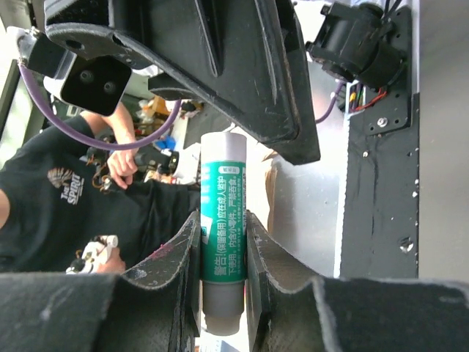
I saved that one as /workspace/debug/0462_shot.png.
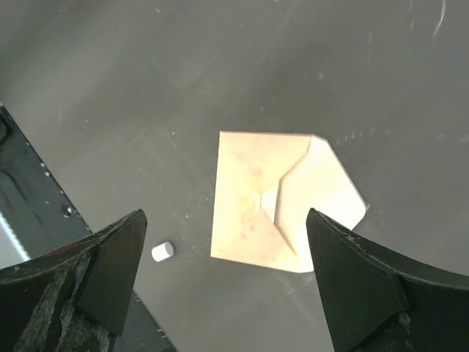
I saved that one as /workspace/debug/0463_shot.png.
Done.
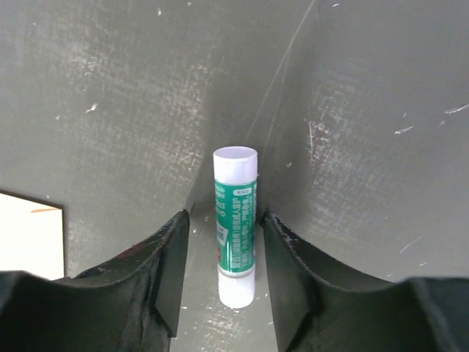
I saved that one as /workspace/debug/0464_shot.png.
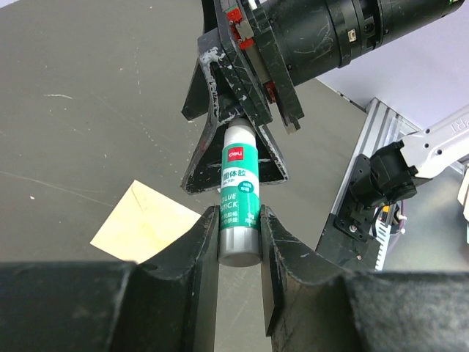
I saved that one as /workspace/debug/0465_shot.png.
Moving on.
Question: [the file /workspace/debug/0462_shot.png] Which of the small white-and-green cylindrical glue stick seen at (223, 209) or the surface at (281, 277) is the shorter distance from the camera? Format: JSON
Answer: {"estimate": "surface at (281, 277)"}

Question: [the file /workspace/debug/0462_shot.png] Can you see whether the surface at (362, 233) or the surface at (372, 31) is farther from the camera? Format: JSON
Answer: {"estimate": "surface at (362, 233)"}

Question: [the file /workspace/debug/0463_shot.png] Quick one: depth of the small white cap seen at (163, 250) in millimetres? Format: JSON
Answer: {"estimate_mm": 372}

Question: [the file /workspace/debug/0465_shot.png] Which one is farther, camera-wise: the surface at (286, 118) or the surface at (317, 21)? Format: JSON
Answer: {"estimate": "surface at (286, 118)"}

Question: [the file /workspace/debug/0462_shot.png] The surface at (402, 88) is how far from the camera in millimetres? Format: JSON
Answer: {"estimate_mm": 411}

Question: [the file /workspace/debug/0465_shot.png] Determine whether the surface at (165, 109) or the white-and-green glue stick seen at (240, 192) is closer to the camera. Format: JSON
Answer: {"estimate": "white-and-green glue stick seen at (240, 192)"}

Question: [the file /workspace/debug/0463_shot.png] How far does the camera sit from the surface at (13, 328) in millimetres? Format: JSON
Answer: {"estimate_mm": 59}

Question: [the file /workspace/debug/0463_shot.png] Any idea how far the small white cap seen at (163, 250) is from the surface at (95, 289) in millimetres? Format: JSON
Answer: {"estimate_mm": 289}

